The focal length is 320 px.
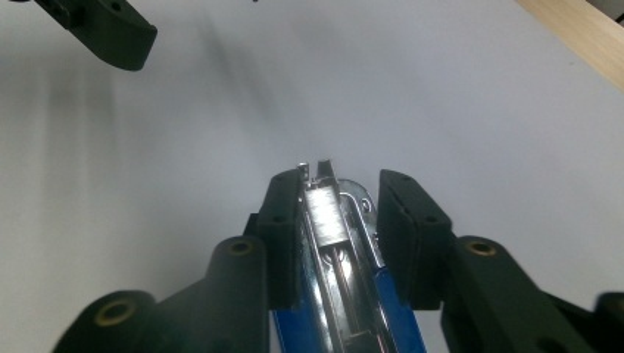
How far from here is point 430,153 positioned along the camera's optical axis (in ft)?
0.607

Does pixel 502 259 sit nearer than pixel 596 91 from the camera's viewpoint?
Yes

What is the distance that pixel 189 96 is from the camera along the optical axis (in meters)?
0.211

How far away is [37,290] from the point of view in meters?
0.144

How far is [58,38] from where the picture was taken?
0.802ft

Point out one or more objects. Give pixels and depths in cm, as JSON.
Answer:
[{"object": "stapler", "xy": [328, 243], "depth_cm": 10.0}]

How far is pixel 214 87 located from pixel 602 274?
237 millimetres

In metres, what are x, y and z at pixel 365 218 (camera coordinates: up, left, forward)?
(-0.016, -0.021, 0.124)

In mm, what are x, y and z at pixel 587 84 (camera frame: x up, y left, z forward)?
(62, -186, 214)

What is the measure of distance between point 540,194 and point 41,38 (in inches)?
14.08

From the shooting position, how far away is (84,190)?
172 mm

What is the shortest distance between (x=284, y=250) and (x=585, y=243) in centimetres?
16.3

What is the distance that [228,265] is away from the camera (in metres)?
0.062

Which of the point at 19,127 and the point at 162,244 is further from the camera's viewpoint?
the point at 19,127

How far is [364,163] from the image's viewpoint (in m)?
0.181

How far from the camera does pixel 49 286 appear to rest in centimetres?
14.5

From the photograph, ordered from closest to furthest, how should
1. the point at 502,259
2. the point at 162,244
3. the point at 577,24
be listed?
the point at 502,259 < the point at 162,244 < the point at 577,24

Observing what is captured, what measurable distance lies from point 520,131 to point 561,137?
0.023 m
